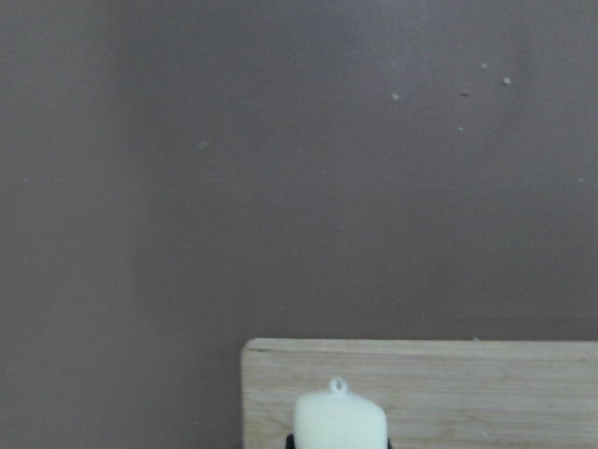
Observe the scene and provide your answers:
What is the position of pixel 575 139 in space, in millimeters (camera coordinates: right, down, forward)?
(126, -38, 198)

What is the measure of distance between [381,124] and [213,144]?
0.272ft

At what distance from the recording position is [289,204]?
0.211 m

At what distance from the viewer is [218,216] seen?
8.47 inches

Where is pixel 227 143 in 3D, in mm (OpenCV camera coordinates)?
(-36, -39, 215)

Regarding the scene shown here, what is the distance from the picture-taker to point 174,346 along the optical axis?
217 mm

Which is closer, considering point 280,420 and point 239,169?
point 280,420

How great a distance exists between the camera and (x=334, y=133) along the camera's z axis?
20.9 centimetres

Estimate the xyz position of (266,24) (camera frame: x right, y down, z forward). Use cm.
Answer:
(-1.6, -9.8, 21.3)

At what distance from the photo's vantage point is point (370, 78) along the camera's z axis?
208mm

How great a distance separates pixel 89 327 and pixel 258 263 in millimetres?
95

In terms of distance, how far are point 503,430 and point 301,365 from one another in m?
0.089

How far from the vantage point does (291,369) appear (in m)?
0.190

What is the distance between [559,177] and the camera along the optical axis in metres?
0.199

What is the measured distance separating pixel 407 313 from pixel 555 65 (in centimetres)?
13.4

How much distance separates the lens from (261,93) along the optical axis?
21.3 cm

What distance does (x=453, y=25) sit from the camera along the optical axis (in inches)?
8.02

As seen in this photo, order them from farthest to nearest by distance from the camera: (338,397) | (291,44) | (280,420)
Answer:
(291,44), (280,420), (338,397)

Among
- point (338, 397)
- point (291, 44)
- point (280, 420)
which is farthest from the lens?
point (291, 44)

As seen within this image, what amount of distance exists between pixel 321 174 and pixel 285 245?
3.9cm

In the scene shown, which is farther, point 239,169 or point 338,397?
point 239,169

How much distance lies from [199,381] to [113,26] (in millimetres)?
185
